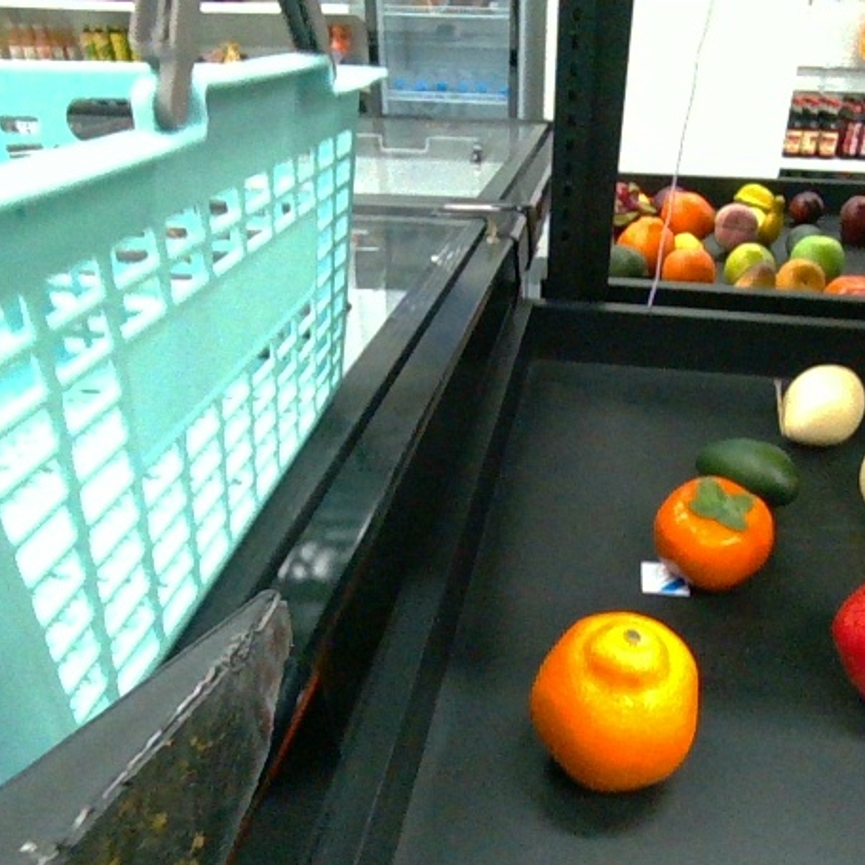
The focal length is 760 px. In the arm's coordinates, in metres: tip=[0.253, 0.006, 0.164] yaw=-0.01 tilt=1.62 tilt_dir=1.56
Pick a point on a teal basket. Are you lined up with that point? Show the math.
Teal basket: pixel (88, 381)
Going straight down, the gripper lands: below the image
Offset right in the image ≈ -0.129 m
Offset up in the image ≈ 0.119 m
Image right, in the arm's axes = (cos(yaw), sin(yaw)) = (cos(-0.01), sin(-0.01)) = (1.000, -0.010)
Image up, in the arm's axes = (-sin(yaw), cos(yaw)) = (0.010, 1.000)
Move = offset right × image right + offset up × image up = -0.129 × (1.000, -0.010) + 0.119 × (0.010, 1.000) = (-0.128, 0.120) m
Target = tip + move = (0.253, 0.006) + (-0.128, 0.120) = (0.125, 0.126) m
Distance to move = √((-0.128)² + 0.120²) = 0.175 m
Lined up (within 0.02 m)? 0.175 ≥ 0.02, so no
